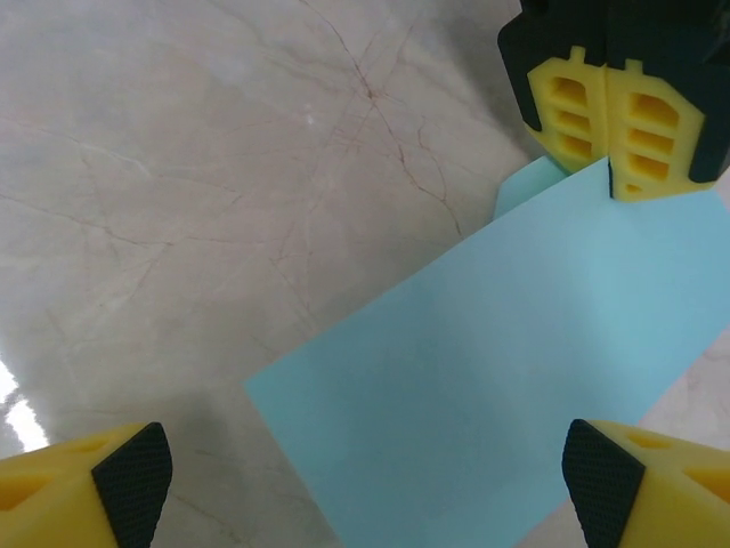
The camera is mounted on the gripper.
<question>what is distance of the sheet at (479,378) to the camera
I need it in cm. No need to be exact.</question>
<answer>~12 cm</answer>
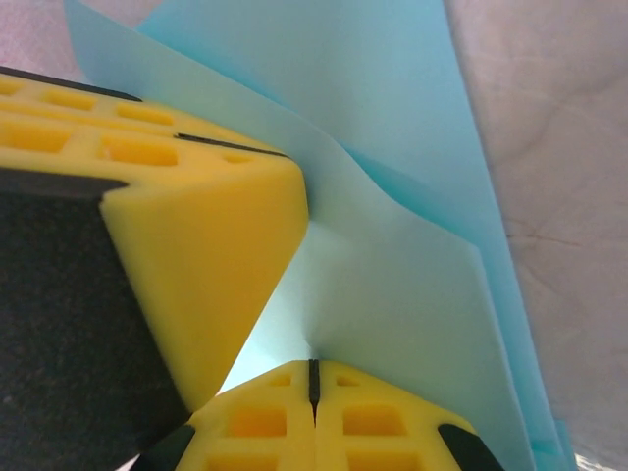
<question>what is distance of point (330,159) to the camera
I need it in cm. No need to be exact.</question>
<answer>~7 cm</answer>
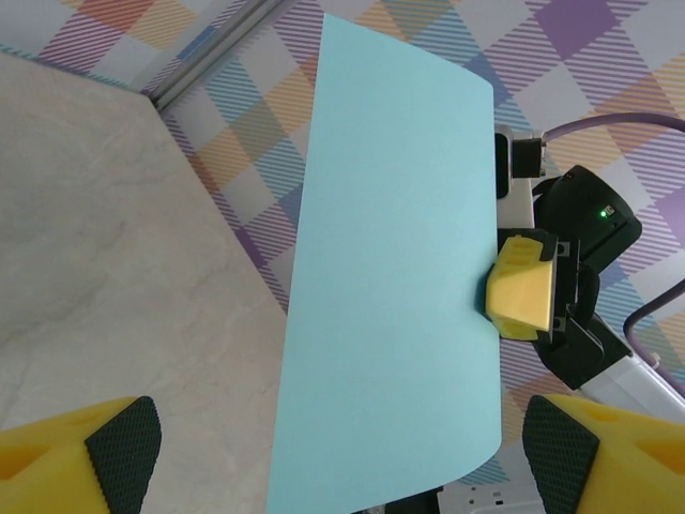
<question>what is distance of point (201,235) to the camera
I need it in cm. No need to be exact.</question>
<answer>~66 cm</answer>
